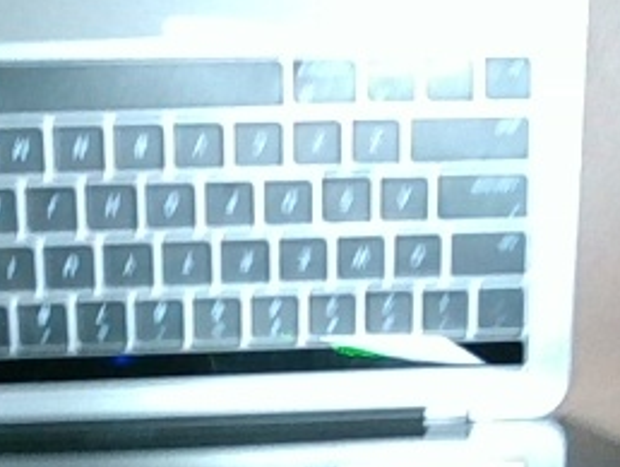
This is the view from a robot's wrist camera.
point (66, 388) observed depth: 292 mm
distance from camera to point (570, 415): 333 mm
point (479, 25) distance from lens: 315 mm
